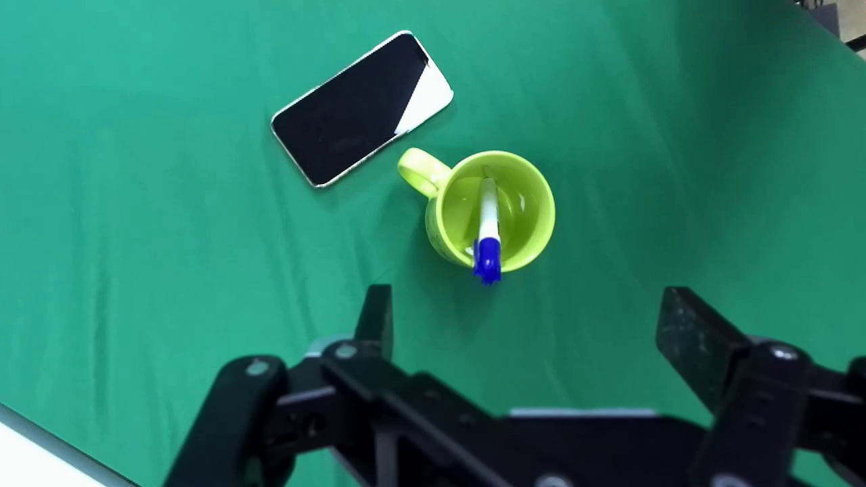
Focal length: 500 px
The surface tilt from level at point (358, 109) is 0 deg.
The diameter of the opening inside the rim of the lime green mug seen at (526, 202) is 80mm.
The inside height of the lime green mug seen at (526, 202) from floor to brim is 92mm.
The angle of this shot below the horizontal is 83 deg.
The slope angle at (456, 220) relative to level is 1 deg.
